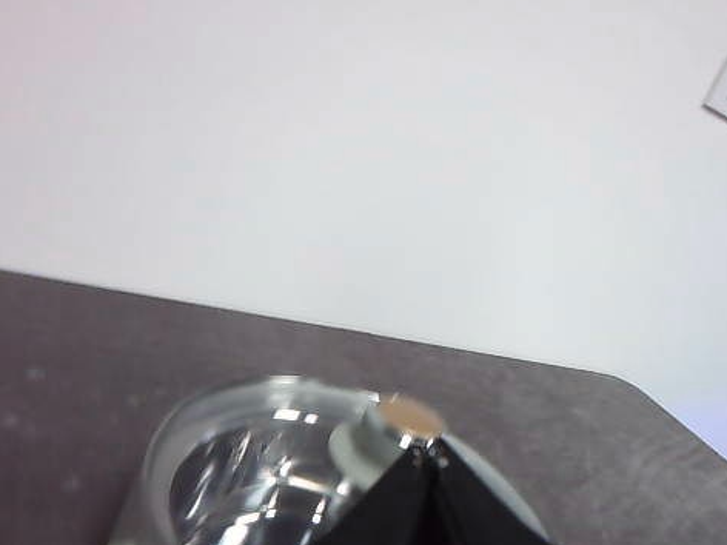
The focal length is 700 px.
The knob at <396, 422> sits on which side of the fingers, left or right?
left

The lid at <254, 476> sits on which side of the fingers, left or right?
left

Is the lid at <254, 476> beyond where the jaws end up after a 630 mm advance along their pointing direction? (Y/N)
N

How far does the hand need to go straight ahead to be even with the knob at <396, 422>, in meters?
0.21 m

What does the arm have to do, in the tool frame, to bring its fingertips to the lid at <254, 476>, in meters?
left by 0.11 m / down by 0.17 m / forward by 0.25 m

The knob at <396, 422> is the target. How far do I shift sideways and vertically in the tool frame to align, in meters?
left by 0.02 m / down by 0.11 m

